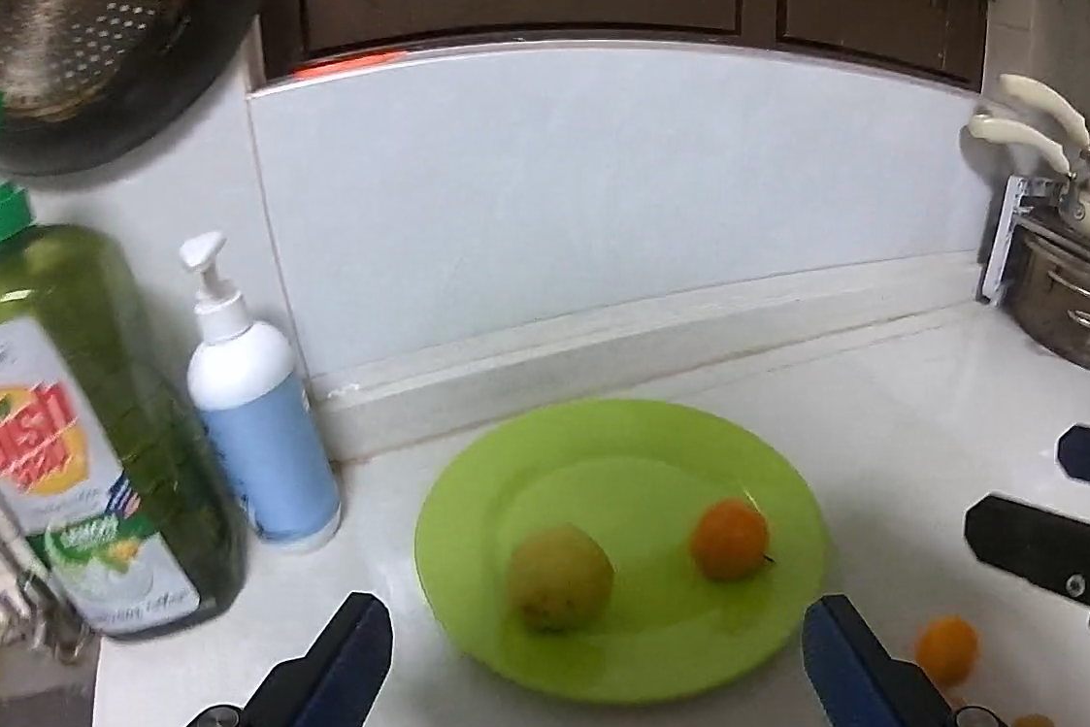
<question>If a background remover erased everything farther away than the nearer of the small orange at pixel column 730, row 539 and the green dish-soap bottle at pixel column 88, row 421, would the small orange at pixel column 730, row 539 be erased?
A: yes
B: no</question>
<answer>A</answer>
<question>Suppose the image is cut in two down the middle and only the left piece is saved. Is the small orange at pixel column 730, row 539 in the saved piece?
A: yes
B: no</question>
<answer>B</answer>
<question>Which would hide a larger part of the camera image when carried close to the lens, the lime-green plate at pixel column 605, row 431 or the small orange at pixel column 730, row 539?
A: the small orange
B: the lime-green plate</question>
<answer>B</answer>
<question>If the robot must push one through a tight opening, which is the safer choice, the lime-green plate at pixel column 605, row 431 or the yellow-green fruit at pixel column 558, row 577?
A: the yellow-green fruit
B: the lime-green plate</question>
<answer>A</answer>
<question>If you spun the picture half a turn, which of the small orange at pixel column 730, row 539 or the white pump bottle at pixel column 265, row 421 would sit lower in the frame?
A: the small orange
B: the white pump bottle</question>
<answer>B</answer>
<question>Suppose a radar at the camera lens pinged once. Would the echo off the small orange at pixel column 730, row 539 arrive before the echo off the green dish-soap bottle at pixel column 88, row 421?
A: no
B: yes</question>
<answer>A</answer>
